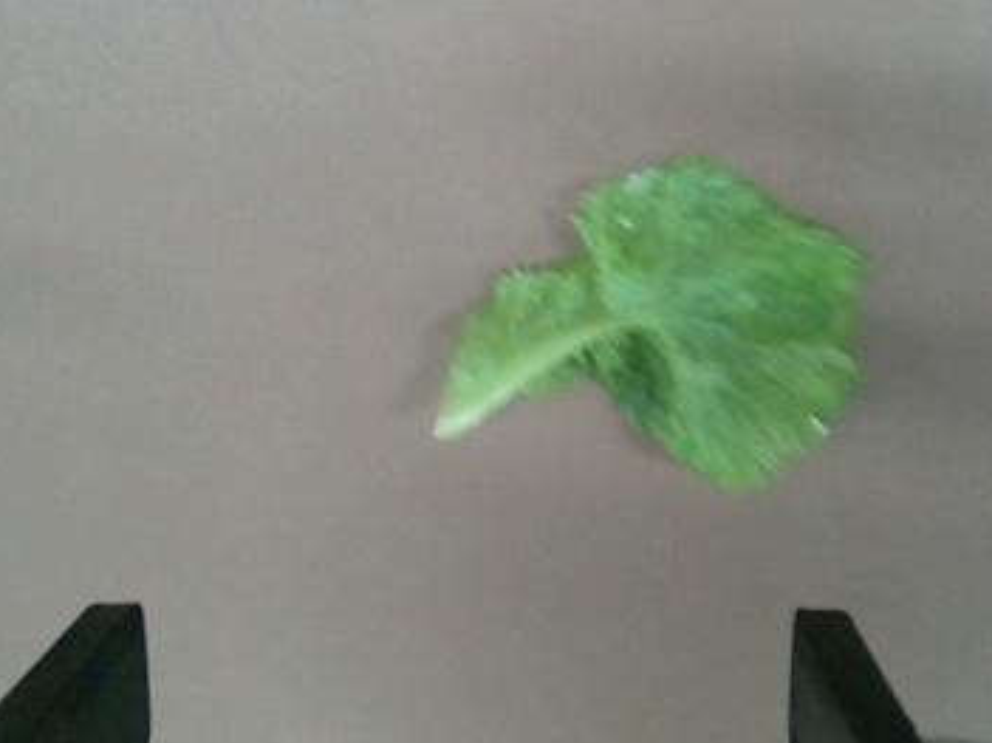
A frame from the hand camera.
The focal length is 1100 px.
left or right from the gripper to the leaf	Right
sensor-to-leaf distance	0.43 m
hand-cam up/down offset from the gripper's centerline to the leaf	Up by 0.02 m
